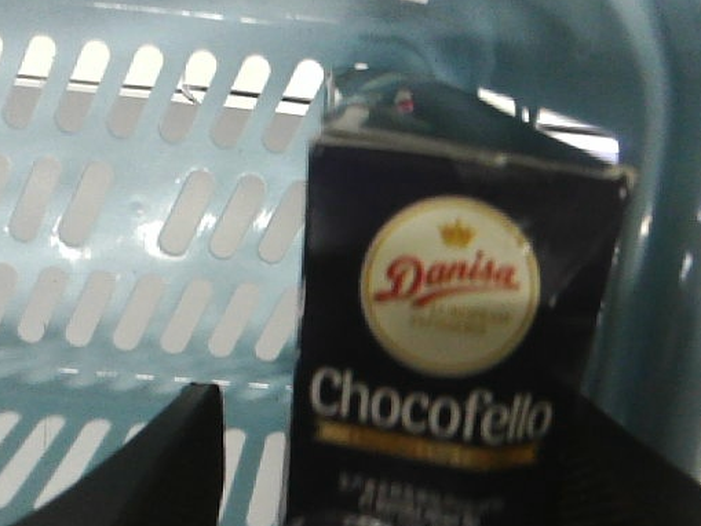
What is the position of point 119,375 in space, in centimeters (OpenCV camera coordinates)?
(-8.7, 4.2, 26.1)

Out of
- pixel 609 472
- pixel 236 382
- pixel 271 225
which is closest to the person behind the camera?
pixel 609 472

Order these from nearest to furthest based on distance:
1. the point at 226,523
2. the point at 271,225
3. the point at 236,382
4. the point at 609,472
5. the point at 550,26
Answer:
1. the point at 609,472
2. the point at 550,26
3. the point at 226,523
4. the point at 271,225
5. the point at 236,382

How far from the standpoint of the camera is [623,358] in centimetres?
11.1

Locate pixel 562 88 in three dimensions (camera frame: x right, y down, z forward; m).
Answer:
(0.045, -0.037, 0.143)

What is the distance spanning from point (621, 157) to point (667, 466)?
51 mm

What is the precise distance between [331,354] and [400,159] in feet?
0.094

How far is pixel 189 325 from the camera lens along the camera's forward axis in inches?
10.07

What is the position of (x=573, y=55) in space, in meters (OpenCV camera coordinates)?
(0.044, -0.040, 0.132)

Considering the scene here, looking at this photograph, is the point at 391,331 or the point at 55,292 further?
the point at 55,292

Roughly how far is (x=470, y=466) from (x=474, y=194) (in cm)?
3.8

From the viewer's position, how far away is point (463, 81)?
0.669ft

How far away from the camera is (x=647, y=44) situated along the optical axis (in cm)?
10.0

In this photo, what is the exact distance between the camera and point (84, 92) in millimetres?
230

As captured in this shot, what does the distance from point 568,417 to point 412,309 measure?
0.028m

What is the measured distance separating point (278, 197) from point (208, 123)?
34mm

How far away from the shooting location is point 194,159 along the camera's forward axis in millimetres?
235

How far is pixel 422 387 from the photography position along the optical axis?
0.092 m

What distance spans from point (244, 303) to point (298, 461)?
15.8 centimetres

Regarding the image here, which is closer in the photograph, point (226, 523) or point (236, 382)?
point (226, 523)

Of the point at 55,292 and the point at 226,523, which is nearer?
the point at 226,523

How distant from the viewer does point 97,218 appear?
0.802 ft

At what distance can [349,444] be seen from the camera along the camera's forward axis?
96 millimetres
